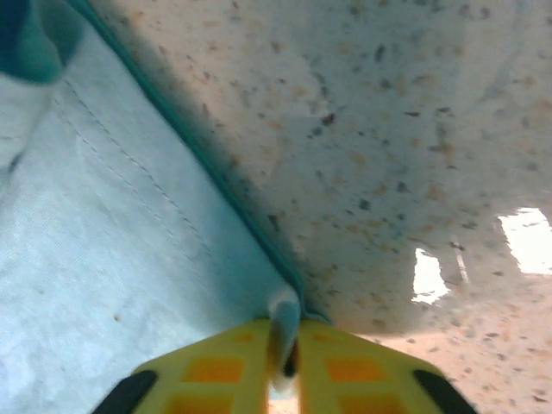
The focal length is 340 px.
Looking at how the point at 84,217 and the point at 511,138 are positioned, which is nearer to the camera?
the point at 511,138

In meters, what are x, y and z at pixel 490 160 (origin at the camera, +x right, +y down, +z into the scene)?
(0.041, -0.010, 0.064)

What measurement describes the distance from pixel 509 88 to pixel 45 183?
4.36 inches

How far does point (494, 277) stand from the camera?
0.075m

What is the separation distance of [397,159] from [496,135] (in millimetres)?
18

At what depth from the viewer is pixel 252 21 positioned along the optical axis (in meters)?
0.064

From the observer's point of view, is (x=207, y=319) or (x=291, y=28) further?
(x=207, y=319)

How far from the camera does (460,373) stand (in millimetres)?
90

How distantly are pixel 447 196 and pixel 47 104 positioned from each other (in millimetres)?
94

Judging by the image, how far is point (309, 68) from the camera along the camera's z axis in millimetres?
65

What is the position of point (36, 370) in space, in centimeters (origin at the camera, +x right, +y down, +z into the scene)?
(-9.9, 6.6, 13.7)

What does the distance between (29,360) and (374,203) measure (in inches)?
5.91

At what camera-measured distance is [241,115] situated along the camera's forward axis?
7.2 centimetres

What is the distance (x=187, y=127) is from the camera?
77 millimetres

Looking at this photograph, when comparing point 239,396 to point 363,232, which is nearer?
point 239,396

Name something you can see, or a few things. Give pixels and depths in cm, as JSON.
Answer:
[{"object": "pale t-shirt", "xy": [113, 259], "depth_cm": 9.8}]

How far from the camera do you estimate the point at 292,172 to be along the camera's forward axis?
76 mm

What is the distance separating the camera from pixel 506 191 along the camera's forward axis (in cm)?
6.6
